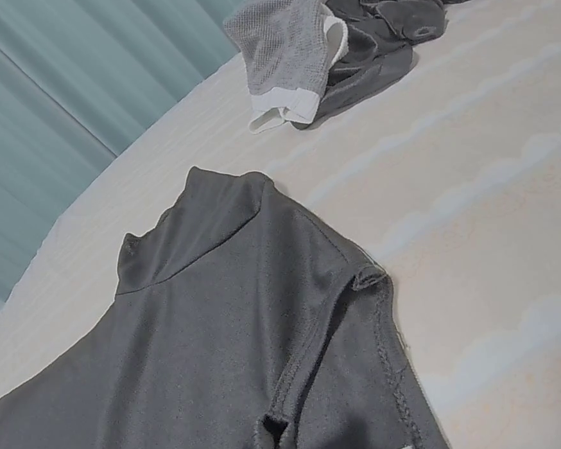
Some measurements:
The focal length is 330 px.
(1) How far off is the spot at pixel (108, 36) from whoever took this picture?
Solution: Roughly 1.312 metres
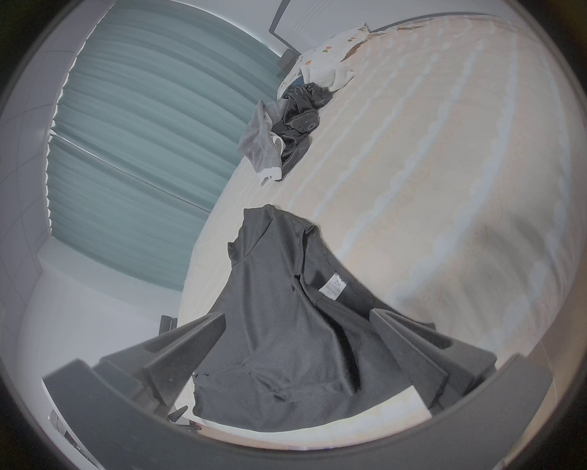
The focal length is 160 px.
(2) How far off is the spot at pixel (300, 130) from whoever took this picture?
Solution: Roughly 0.346 metres
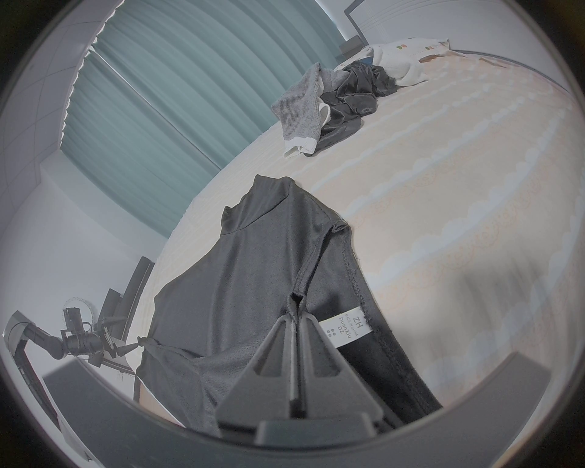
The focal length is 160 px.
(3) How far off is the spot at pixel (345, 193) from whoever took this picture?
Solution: Roughly 0.176 metres
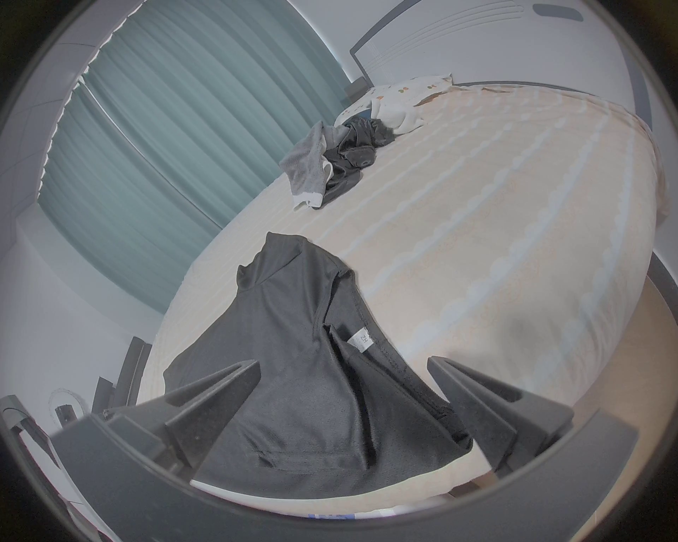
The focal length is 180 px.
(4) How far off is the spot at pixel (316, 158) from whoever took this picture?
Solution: Roughly 0.360 metres
